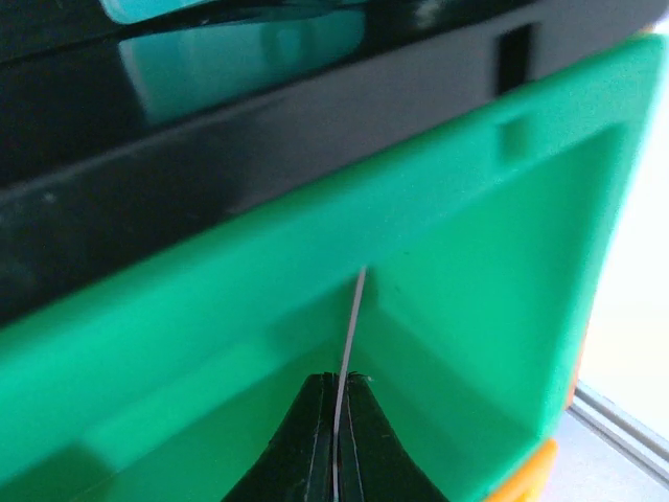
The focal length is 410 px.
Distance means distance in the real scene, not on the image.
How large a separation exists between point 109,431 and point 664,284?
1.222ft

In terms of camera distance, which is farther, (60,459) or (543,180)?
(60,459)

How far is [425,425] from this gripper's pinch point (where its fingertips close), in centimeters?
5.4

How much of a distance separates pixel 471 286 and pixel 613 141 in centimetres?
5.8

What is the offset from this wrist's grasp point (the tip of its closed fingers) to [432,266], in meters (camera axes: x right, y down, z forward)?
(0.030, -0.028, 0.030)

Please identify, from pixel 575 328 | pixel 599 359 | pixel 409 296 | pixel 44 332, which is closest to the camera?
pixel 44 332

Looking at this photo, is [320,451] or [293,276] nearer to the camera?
[293,276]

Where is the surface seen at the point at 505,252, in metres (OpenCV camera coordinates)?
(0.040, 0.001, 0.095)

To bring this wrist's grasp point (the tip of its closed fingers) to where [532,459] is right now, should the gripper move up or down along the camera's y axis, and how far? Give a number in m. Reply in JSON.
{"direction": "down", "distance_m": 0.031}

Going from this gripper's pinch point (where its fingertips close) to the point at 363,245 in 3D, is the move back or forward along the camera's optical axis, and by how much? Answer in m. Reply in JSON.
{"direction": "back", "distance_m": 0.049}

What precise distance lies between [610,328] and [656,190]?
0.518ft

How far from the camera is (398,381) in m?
0.147

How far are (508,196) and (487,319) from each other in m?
0.044

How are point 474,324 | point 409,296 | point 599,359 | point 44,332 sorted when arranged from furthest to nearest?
point 599,359 → point 409,296 → point 474,324 → point 44,332

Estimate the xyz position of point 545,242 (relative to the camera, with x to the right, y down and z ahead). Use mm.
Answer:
(44, -1, 84)

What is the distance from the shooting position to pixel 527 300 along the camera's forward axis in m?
0.098

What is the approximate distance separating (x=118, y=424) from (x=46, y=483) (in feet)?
0.083

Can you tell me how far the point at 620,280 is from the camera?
341 mm

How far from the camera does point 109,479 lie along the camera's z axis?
0.444 feet

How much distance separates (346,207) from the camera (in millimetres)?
42

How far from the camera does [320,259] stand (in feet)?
0.144

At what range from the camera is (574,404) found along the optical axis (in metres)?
0.459

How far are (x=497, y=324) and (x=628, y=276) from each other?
29.5cm

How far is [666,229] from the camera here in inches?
11.23

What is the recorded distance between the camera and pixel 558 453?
0.434 metres

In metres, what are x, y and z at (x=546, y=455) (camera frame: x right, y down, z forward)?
(0.068, 0.066, 0.129)

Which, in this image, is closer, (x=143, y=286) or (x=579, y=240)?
(x=143, y=286)
